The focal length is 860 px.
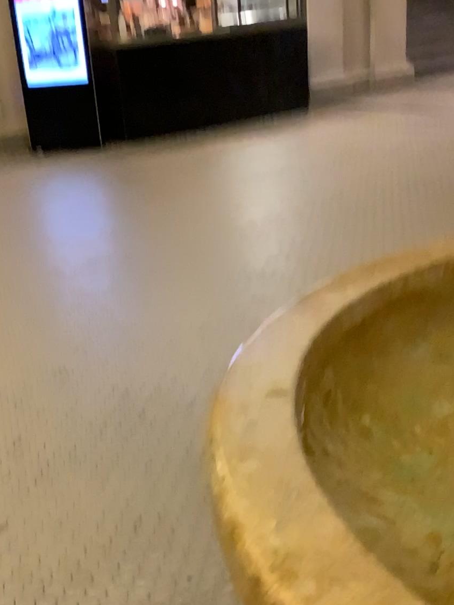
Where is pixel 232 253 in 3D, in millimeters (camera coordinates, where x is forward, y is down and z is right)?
(4433, -253, 26)

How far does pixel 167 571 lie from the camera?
7.06 ft

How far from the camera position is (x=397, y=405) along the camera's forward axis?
1477mm

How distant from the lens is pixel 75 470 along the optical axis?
2643 millimetres

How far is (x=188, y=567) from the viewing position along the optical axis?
2.16m

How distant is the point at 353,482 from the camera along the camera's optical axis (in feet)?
4.16

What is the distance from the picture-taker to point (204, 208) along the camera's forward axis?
16.6 feet

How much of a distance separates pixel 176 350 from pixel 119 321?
430mm

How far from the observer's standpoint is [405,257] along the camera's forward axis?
1845mm

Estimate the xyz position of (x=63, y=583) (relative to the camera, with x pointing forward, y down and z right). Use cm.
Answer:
(212, 72, -42)

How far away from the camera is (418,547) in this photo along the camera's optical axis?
118cm

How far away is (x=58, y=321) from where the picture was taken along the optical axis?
152 inches

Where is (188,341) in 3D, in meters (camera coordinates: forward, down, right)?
(3.55, 0.16, -0.16)
